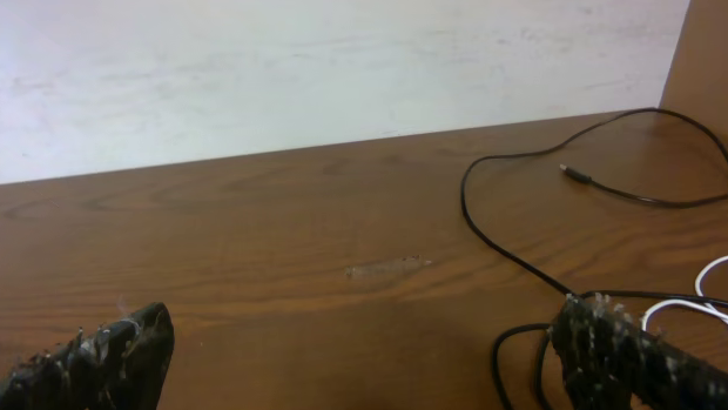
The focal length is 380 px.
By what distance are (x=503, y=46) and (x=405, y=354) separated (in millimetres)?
479

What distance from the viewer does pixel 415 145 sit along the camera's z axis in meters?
0.60

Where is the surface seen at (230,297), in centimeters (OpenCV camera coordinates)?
(-12.3, 8.5, 34.8)

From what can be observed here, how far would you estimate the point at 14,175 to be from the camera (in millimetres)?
577

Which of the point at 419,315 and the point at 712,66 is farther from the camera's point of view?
the point at 712,66

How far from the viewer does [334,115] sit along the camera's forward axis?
590mm

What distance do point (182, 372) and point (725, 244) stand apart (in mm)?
482

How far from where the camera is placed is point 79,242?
44.1 cm

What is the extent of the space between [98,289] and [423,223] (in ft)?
1.11

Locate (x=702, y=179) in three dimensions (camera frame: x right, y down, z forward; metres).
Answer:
(0.398, -0.030, 0.451)

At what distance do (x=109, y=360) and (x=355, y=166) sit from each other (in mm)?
489

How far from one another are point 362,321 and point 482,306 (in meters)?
0.10

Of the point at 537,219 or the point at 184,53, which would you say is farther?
the point at 184,53

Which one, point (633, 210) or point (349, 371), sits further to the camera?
point (633, 210)

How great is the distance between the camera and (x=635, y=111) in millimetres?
641

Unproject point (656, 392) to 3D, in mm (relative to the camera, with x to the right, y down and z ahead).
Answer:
(50, 32, 66)

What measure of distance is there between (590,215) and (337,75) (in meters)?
0.38

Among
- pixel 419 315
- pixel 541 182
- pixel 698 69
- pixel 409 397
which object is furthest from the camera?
pixel 698 69

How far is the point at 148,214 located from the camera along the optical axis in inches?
19.04

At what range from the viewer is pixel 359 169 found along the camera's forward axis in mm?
542

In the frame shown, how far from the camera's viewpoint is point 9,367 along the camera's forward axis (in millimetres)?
299

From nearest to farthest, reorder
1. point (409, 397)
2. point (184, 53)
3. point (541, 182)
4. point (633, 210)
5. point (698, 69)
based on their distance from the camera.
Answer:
point (409, 397) → point (633, 210) → point (541, 182) → point (184, 53) → point (698, 69)

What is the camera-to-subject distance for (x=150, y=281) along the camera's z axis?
0.37 m
